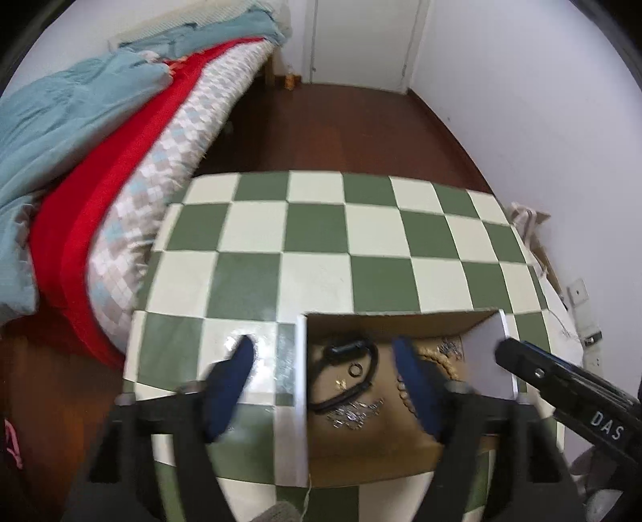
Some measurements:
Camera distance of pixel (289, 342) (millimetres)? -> about 226 millimetres
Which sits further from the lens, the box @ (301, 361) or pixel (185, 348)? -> pixel (185, 348)
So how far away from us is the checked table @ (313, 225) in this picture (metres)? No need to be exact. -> about 0.30 metres
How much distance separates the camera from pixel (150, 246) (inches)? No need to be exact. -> about 12 inches
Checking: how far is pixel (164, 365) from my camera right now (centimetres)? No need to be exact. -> about 20 centimetres
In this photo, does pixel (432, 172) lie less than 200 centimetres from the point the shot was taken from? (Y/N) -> Y
